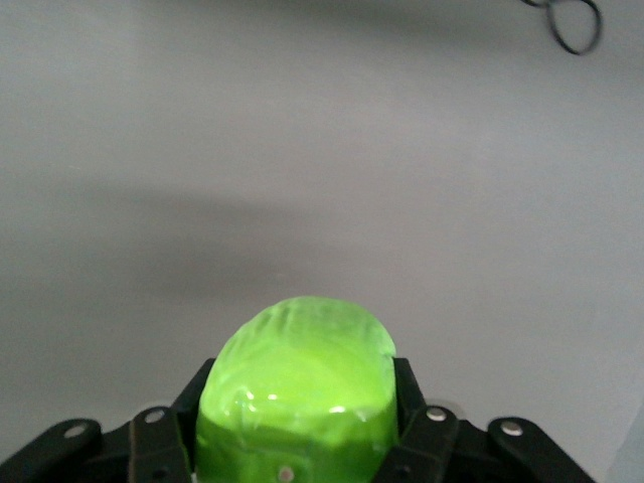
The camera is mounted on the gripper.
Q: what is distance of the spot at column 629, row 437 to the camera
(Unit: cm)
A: 60.5
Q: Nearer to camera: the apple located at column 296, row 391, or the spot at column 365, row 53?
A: apple located at column 296, row 391
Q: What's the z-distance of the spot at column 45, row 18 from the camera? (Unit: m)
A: 0.430
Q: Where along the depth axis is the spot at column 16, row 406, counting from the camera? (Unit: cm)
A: 57.9
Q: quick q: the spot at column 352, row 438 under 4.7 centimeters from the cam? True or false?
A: False
